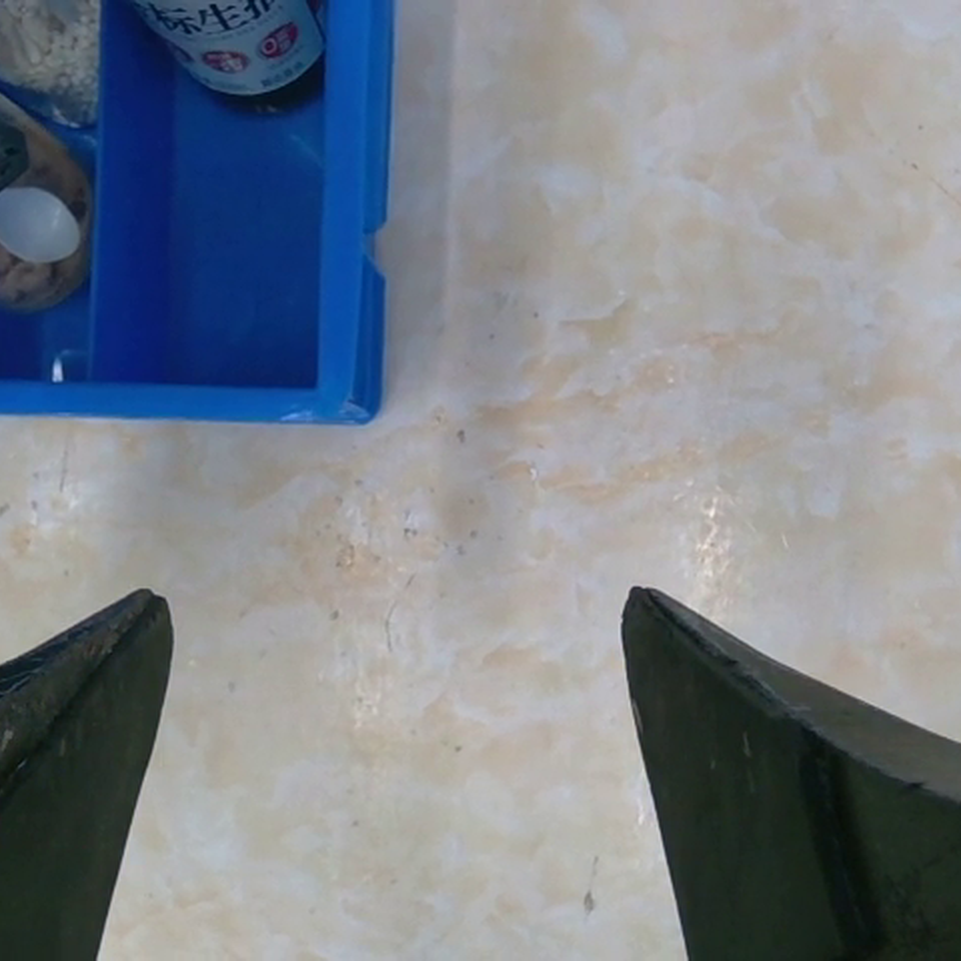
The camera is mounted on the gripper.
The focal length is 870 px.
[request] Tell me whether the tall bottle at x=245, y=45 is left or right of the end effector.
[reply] left
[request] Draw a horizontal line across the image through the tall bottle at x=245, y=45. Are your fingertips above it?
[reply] nope
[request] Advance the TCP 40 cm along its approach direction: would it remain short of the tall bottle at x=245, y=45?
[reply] nope
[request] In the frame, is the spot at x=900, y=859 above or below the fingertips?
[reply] below
